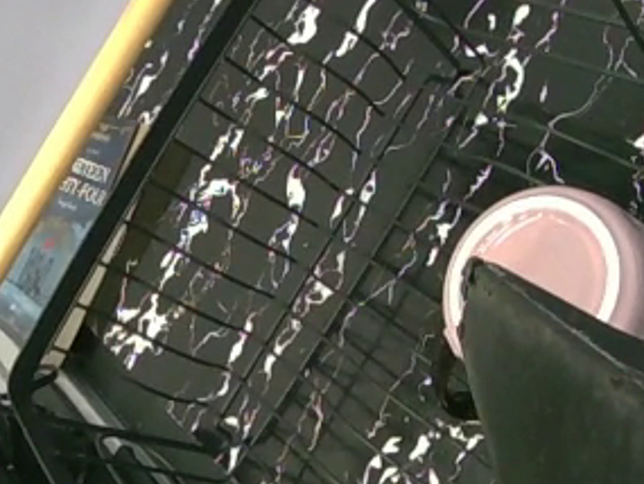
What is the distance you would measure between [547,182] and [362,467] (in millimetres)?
184

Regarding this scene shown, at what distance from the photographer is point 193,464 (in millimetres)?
581

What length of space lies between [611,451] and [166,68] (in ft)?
2.330

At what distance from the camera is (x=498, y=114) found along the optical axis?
20.60 inches

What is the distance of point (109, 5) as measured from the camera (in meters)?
0.845

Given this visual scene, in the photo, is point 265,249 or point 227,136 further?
point 227,136

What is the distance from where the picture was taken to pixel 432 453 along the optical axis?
47.8 cm

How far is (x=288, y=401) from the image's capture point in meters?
0.550

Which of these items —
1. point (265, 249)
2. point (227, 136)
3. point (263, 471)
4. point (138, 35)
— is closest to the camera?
point (138, 35)

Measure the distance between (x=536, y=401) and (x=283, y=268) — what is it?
47.6 cm

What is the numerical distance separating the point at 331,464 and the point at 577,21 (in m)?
0.286

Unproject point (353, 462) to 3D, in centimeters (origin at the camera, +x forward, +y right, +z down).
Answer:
(50.6, 1.6, 12.1)

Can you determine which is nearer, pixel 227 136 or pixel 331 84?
pixel 331 84

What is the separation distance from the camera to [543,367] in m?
0.116

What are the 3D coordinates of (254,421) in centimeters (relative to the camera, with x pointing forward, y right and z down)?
(56.2, -4.4, 11.1)

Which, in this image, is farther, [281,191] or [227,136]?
[227,136]

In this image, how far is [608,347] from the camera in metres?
0.108

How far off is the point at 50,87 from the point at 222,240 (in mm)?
317

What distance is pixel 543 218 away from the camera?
1.166 feet

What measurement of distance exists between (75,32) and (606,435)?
0.815 metres

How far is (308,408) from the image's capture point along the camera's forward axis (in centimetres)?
53.9

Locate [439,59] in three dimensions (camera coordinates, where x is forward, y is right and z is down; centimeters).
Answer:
(56.8, 7.3, -11.6)

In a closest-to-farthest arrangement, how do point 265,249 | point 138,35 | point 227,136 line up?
point 138,35, point 265,249, point 227,136
